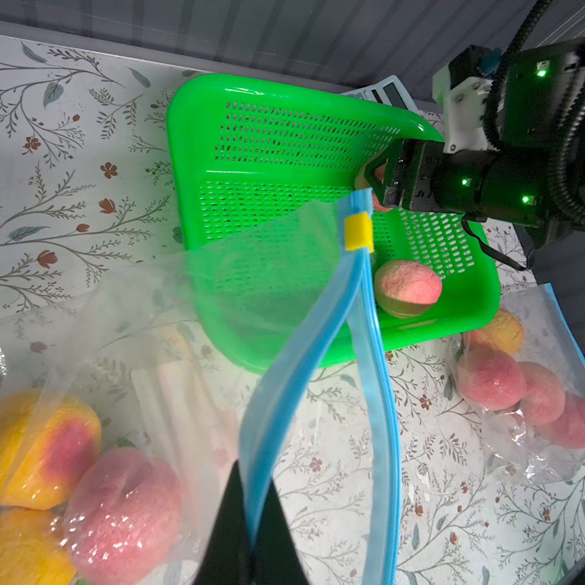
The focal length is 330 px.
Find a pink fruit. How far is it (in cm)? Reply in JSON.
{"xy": [493, 384], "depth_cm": 40.1}
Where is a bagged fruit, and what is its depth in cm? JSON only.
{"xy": [518, 370], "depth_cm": 41.3}
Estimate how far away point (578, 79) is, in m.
0.210
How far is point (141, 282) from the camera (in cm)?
31.0
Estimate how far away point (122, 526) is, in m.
0.195
